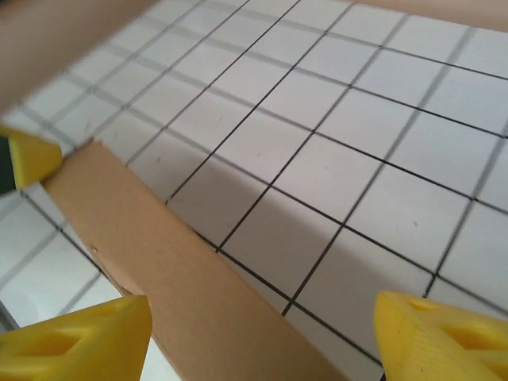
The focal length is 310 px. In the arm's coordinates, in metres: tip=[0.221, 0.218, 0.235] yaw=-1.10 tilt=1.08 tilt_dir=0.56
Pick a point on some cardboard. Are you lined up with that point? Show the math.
Cardboard: at (217, 332)
Going straight down, the gripper lands at: (283, 345)
Gap right in the picture ~ -0.032 m
Gap up in the picture ~ 0.006 m
Picture right, in the arm's axes = (cos(yaw), sin(yaw)) = (cos(-1.10), sin(-1.10)) = (0.454, -0.891)
Picture up, in the arm's axes = (-sin(yaw), cos(yaw)) = (0.891, 0.454)
Move = gap right * picture right + gap up * picture up = -0.032 * (0.454, -0.891) + 0.006 * (0.891, 0.454) = (-0.009, 0.031) m
New position = tip + move = (0.221, 0.218) + (-0.009, 0.031) = (0.212, 0.249) m
Length of the move = sqrt((-0.009)**2 + 0.031**2) = 0.032 m
Lined up (within 0.02 m)? 0.032 >= 0.02, so no
